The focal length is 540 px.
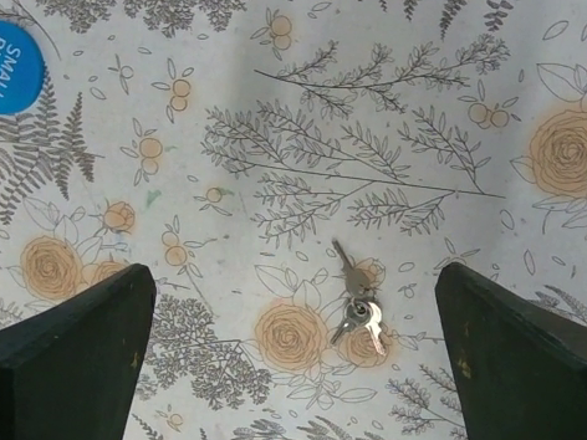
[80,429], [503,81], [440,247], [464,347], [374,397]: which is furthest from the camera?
[374,397]

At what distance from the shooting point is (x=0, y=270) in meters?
0.324

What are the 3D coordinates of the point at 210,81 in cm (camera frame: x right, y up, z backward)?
(-4.3, 7.2, -27.7)

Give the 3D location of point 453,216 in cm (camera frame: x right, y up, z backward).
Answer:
(8.0, 0.2, -26.9)

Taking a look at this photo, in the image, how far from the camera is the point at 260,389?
310mm

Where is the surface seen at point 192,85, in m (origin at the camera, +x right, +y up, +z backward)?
(-0.053, 0.070, -0.279)

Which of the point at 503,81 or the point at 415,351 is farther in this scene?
the point at 415,351

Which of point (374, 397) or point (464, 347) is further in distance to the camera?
point (374, 397)

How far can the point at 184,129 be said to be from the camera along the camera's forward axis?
285 mm

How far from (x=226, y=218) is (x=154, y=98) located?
0.074m

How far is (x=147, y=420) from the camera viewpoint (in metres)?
0.328

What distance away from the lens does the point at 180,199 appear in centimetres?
29.4

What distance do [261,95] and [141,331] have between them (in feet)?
0.542

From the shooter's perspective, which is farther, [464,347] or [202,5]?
[202,5]

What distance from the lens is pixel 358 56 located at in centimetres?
26.1

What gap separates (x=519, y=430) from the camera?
0.095 metres

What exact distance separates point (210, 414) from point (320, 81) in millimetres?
201

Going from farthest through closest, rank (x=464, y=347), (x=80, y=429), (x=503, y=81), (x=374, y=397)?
1. (x=374, y=397)
2. (x=503, y=81)
3. (x=464, y=347)
4. (x=80, y=429)

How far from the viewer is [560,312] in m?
0.270

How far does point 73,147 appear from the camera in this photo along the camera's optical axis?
29.9 centimetres

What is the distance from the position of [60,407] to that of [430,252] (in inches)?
8.42

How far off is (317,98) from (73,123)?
0.136m

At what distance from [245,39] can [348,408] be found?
0.207 metres
